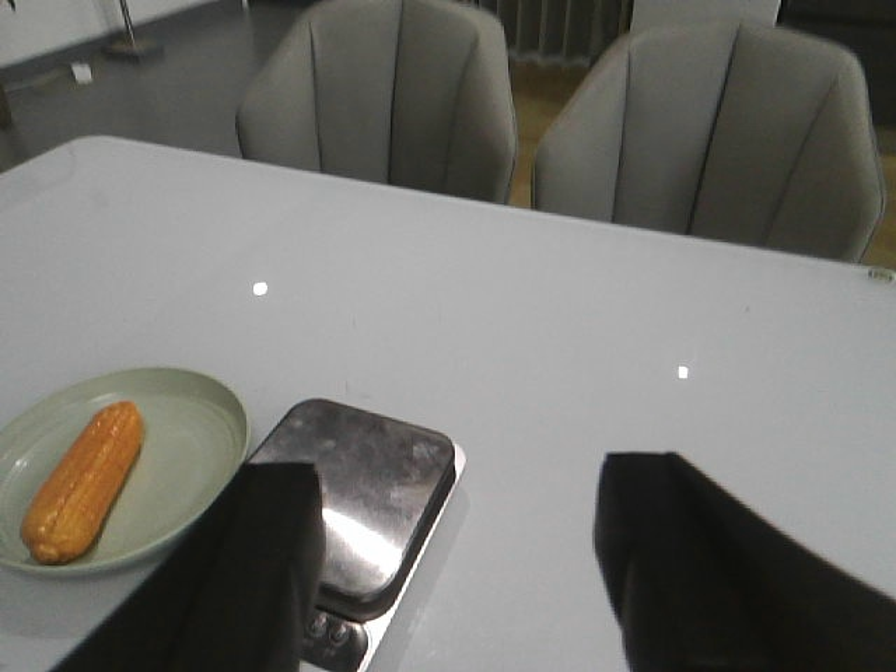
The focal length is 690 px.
Query: What would a ruler say the corn located at (83, 482) is, lengthwise? Tell me briefly.
Result: I'd put the corn located at (83, 482) at 0.126 metres.
Query: How wide is the corn located at (83, 482), for grasping purposes? Tell me briefly.
Result: About 0.045 metres, judging by the image.
Query: How far into the scene is the scale located at (349, 510), counting from the camera? Tell me briefly.
Result: Somewhere near 0.456 metres.
